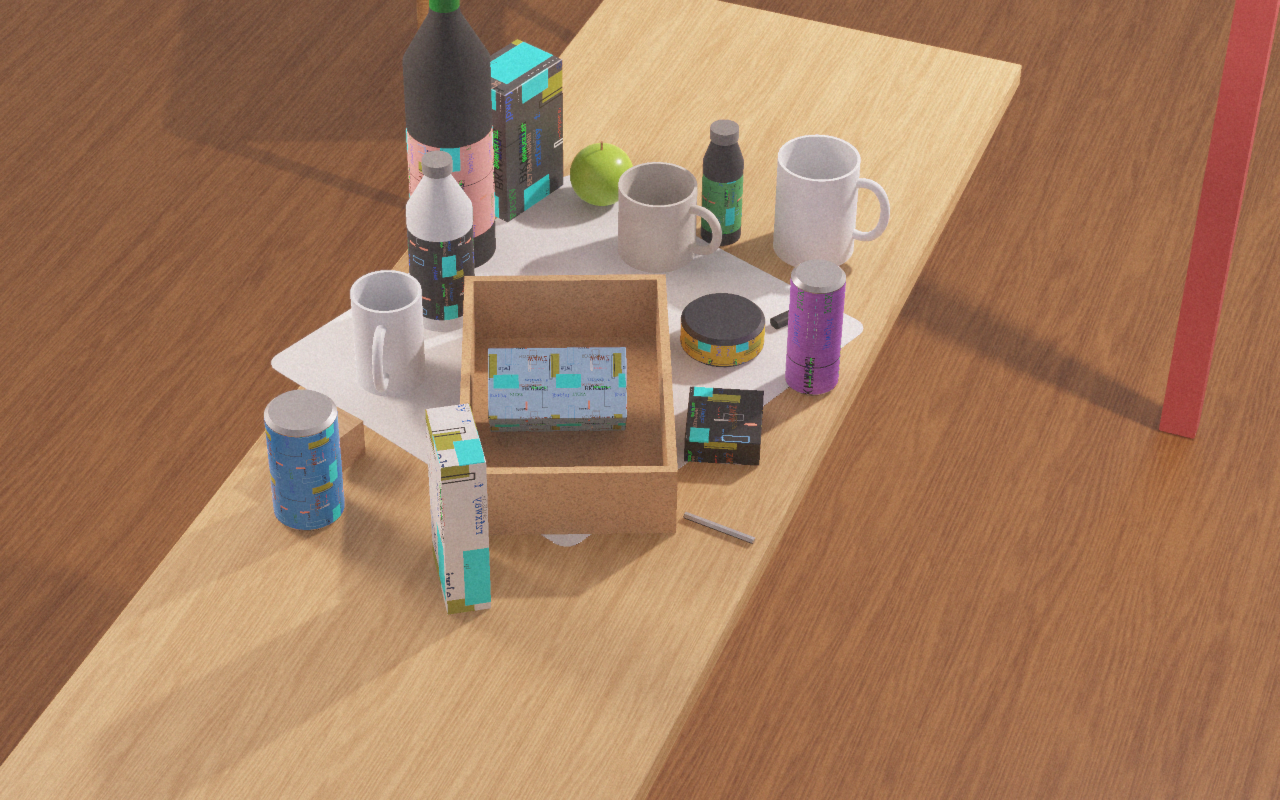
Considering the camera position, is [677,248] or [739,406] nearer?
[739,406]

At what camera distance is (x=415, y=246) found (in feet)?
8.54

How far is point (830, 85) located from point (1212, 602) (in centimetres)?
109.0

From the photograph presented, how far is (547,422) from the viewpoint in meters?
2.49

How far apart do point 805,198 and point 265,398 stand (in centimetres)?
151.9

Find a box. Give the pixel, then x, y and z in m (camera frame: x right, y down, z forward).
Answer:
[724,426], at (0.081, 0.025, 2.507)

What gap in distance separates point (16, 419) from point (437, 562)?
1762 mm

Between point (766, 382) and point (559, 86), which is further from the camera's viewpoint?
point (559, 86)

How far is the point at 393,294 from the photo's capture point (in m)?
2.58

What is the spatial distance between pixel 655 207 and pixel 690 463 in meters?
0.32

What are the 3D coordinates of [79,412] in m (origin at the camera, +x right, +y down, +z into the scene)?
(-0.849, 0.019, 3.974)

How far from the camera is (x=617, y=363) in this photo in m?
2.48

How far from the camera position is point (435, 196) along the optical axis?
8.435 ft

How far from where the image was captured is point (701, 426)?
2.51 m

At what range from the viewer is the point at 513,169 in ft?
9.10

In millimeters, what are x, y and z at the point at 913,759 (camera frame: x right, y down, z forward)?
(359, 472, 3445)

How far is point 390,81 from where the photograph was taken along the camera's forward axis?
469.6cm

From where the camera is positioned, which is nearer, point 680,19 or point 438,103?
point 438,103
